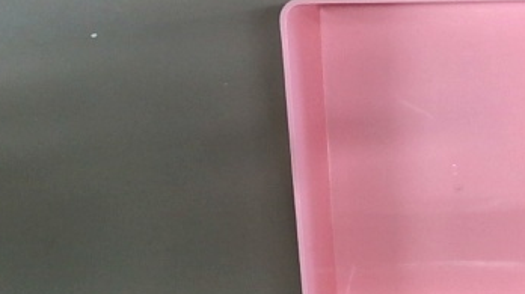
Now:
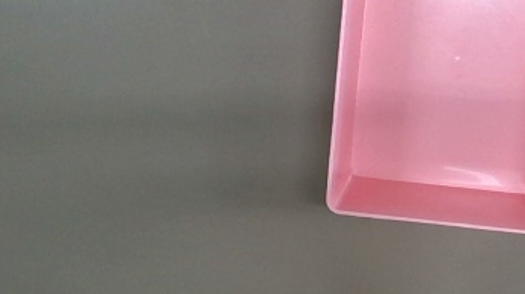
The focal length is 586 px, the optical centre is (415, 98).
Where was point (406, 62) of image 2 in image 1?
[390, 178]
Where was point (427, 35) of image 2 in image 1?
[413, 142]
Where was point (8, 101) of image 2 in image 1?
out of view
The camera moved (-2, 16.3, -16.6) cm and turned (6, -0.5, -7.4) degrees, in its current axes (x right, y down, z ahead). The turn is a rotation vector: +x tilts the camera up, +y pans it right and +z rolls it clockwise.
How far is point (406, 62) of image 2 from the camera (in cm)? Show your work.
Same point in image 1: (390, 178)
Lens distortion: small
Without the rotation = (390, 178) rotated by (-6, 0.5, 7.4) degrees = (380, 238)
Parallax in y = 238 - 62 = 176 px
Pixels from centre = 238 - 98 = 140 px
Depth = (focal length * move down - pixels from centre * move ahead) / parallax = (586 * 16.3 - 140 * (-16.6)) / 176 = (9551.8 - (-2324)) / 176 = 11875.8 / 176 = 67.5 cm
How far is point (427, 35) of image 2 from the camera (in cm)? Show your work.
Same point in image 1: (413, 142)
Lens distortion: small
Without the rotation = (413, 142) rotated by (-6, 0.5, 7.4) degrees = (408, 204)
Parallax in y = 204 - 35 = 169 px
Pixels from centre = 204 - 98 = 106 px
Depth = (focal length * move down - pixels from centre * move ahead) / parallax = (586 * 16.3 - 106 * (-16.6)) / 169 = (9551.8 - (-1759.6)) / 169 = 11311.4 / 169 = 66.9 cm
